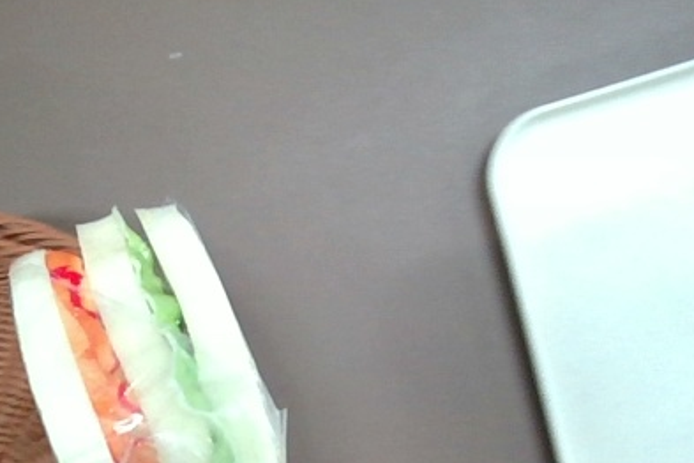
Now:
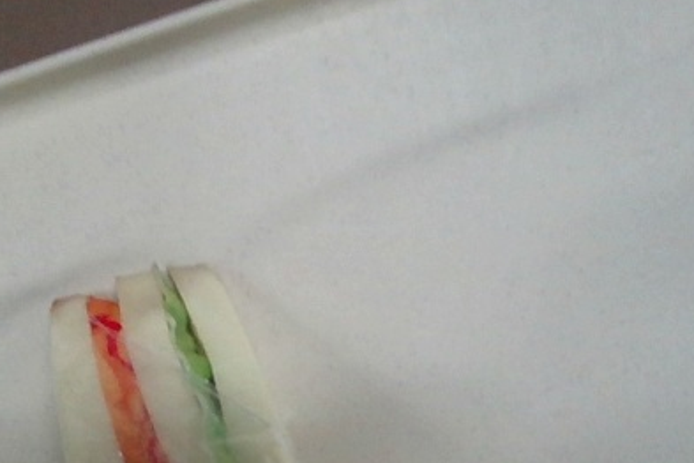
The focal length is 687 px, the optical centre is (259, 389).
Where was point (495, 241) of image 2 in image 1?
out of view
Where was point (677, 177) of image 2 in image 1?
out of view
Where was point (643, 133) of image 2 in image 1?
out of view
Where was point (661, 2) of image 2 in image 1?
out of view
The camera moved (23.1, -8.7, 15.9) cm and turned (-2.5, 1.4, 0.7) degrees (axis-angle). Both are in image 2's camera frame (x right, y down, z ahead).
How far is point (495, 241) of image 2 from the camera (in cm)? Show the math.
Match in image 1: out of view, so can't triangulate
Depth ≈ 19.2 cm
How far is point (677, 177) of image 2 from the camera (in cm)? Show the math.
Match in image 1: out of view, so can't triangulate
Depth ≈ 18.8 cm
